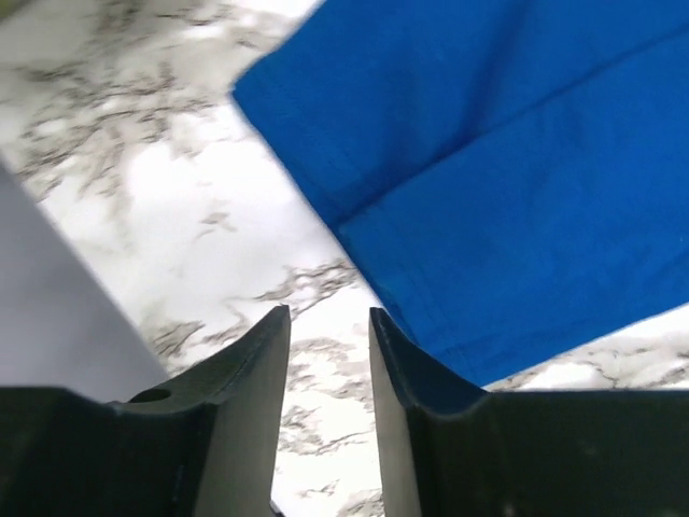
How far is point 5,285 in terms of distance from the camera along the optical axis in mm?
222

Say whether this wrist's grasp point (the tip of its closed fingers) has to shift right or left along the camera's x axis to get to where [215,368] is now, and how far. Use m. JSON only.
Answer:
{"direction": "left", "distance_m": 0.022}

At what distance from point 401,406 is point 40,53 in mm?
235

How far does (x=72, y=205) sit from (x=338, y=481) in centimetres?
23.9

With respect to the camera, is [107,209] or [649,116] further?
[107,209]

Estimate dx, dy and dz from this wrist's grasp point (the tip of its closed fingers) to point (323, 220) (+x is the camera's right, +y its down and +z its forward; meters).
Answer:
(-0.006, -0.041, 0.063)

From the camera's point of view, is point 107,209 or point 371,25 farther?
point 107,209

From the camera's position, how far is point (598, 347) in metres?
0.225

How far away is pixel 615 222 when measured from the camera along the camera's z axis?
0.191 meters

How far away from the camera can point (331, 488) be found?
291mm

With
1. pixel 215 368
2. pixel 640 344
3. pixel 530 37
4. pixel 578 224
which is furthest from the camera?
pixel 640 344

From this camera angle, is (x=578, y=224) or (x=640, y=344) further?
(x=640, y=344)

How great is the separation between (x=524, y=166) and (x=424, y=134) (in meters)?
0.047

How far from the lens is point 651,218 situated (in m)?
0.189

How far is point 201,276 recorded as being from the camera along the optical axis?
235 mm

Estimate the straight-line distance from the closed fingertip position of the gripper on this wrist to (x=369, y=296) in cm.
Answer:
8.1

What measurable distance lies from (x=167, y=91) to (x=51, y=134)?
0.069 metres

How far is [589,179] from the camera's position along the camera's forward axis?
0.186 metres

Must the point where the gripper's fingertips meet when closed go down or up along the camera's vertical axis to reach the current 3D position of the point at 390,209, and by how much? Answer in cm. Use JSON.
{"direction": "up", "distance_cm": 4.5}

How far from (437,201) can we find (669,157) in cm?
9.9

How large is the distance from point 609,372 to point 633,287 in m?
0.055

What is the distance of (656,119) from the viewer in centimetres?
17.5

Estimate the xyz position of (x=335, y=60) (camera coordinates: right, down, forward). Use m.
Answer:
(-0.005, -0.089, 0.184)

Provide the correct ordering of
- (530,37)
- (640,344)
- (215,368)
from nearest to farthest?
1. (215,368)
2. (530,37)
3. (640,344)

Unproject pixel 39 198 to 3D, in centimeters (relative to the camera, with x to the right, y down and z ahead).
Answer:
(-16.8, -3.5, 22.7)

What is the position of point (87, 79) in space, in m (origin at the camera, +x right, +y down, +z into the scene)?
(-0.124, -0.088, 0.199)

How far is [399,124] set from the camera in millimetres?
188
